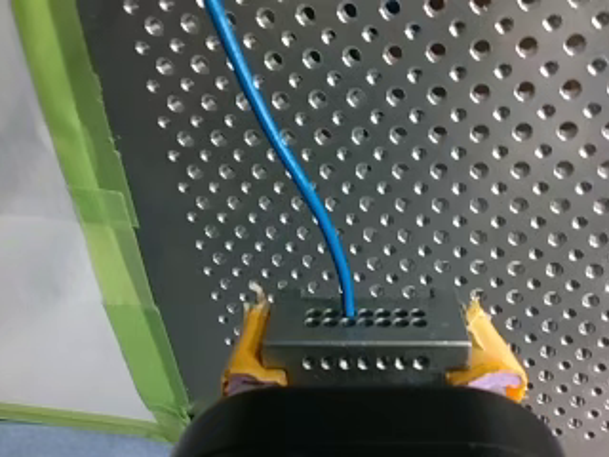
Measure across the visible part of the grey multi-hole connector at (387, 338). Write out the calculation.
Real size ~ 4.0 cm
Endpoints: (265, 338), (469, 338)
Apparent size = 469 - 265 = 204 px
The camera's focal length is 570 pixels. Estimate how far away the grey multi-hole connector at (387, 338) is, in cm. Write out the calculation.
Distance from the camera = focal length * real size / apparent size = 570 * 4.0 / 204 = 11.2 cm
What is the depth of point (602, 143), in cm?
27.2
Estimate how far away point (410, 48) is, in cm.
26.7
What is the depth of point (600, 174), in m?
0.281
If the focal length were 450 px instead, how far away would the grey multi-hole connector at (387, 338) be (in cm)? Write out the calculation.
Distance from the camera = focal length * real size / apparent size = 450 * 4.0 / 204 = 8.8 cm
